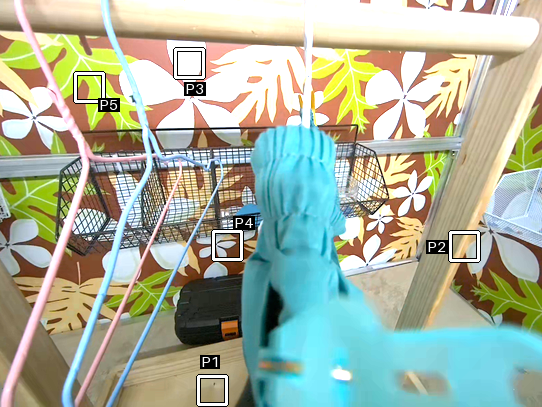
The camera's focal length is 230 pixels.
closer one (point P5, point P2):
Point P2
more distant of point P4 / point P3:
Point P4
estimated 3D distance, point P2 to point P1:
0.494 metres
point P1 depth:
0.453 metres
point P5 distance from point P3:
0.171 metres
